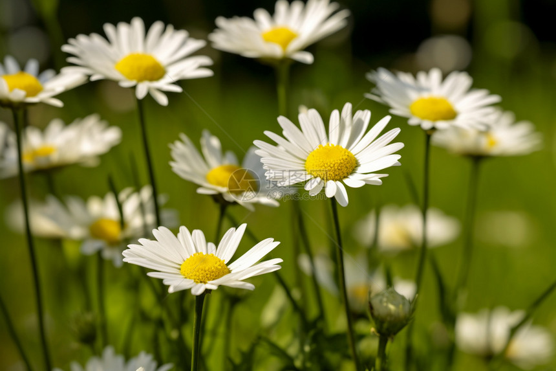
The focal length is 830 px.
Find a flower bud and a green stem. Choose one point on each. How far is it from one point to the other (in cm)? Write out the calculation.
Flower bud: at (390, 312), depth ≈ 22.7 cm
Green stem: at (468, 230), depth ≈ 29.7 cm
Gap across the image ≈ 4.2 cm
Depth gap = 29.7 − 22.7 = 7.0 cm
Distance = √(gap across the image² + depth gap²) = √(4.2² + 7.0²) = 8.2 cm
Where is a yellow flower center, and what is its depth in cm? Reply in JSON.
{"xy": [233, 179], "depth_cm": 26.5}
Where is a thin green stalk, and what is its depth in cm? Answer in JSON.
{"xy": [423, 246], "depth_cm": 26.9}
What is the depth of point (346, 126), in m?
0.249
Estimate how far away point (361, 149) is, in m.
0.247
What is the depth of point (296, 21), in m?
0.320
